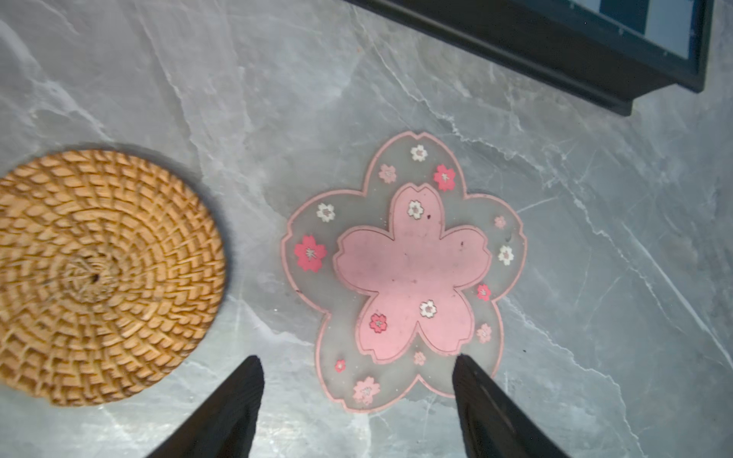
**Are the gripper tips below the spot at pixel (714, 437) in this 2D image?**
No.

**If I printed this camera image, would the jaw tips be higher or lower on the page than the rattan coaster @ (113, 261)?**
In the camera image, the jaw tips appear lower than the rattan coaster @ (113, 261).

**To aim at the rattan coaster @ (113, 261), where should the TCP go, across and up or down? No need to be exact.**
Move 112 mm to the left and 18 mm up to align with the rattan coaster @ (113, 261).

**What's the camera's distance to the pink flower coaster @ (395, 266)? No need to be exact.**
Depth: 152 mm.

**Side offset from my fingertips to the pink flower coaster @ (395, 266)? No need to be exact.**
24 mm to the right, more or less.

